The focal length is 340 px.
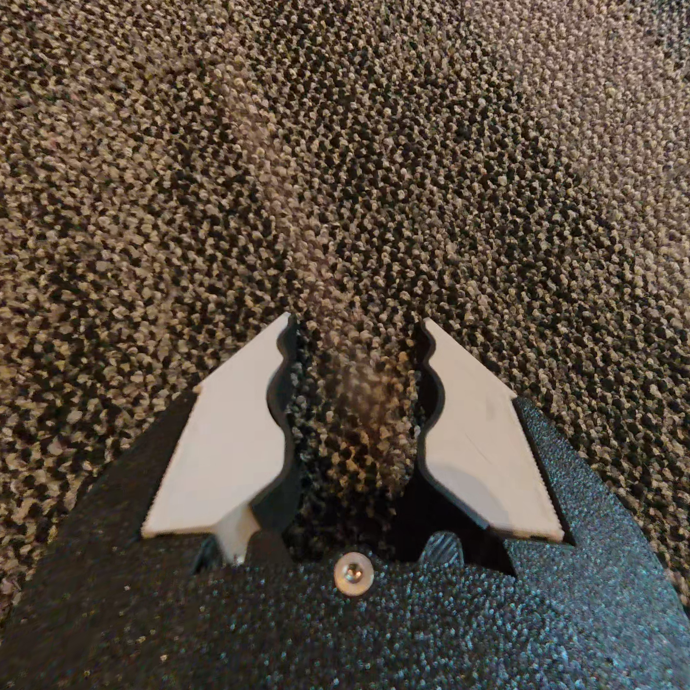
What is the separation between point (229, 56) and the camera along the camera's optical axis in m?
0.20

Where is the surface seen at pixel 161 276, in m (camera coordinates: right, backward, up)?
(-0.082, -0.159, 0.030)

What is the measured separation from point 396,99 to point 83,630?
0.787 ft

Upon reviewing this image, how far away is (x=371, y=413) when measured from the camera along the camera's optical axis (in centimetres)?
14.2

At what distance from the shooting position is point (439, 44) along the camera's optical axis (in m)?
0.21

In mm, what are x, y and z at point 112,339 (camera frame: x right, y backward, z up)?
(-98, -149, 2)

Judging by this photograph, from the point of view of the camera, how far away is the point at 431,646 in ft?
0.14

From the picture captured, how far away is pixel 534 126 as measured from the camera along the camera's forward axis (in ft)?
0.63

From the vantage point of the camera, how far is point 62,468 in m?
0.13

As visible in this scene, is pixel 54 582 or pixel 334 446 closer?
pixel 54 582

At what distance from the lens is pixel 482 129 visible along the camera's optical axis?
0.624ft

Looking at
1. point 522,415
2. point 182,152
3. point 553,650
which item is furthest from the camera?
point 182,152

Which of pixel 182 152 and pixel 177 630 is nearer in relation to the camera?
pixel 177 630

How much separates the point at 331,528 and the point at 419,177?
0.17 metres

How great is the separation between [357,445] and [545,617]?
9.6cm

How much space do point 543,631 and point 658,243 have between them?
0.677ft

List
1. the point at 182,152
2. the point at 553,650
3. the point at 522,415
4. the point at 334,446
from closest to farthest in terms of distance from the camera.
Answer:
the point at 553,650
the point at 522,415
the point at 334,446
the point at 182,152

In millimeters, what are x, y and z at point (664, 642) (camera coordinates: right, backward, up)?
(45, -45, -42)

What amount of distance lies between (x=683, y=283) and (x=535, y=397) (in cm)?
10.3

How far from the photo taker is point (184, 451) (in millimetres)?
78

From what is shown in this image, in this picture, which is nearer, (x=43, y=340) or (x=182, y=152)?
(x=43, y=340)

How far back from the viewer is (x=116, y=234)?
16.5 cm

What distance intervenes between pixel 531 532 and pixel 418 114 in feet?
0.69
